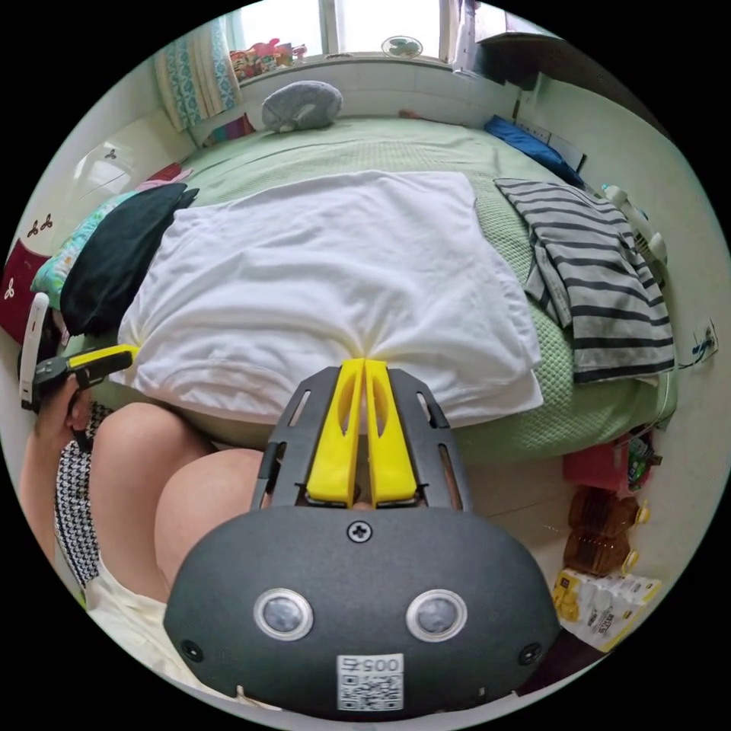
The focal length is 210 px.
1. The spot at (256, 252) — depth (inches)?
about 8.5 in
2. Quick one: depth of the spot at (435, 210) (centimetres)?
about 20.6 cm
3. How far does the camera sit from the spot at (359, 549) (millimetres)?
about 40 mm
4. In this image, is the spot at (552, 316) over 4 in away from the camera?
yes
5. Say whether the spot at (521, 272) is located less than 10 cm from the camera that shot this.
no
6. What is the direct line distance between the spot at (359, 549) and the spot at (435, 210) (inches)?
about 11.7 in
